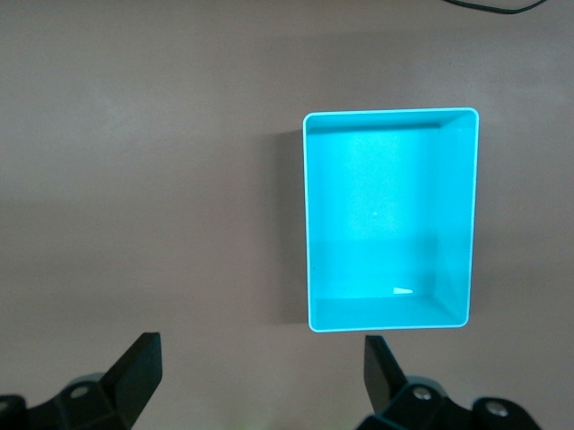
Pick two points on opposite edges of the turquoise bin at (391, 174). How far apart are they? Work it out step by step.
Physical size ≈ 25.2 cm
Edges: (306, 222), (474, 217)
Size in pixels = √((474 − 306)² + (222 − 217)²) = 168 px
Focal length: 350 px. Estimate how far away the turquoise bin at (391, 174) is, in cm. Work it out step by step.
Depth = focal length × physical size / size in pixels = 350 × 25.2 / 168 = 52.5 cm
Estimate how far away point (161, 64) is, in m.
0.555
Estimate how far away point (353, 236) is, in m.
0.591
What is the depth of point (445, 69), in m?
0.550
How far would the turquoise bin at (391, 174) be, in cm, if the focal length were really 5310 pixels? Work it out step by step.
Depth = focal length × physical size / size in pixels = 5310 × 25.2 / 168 = 796.5 cm
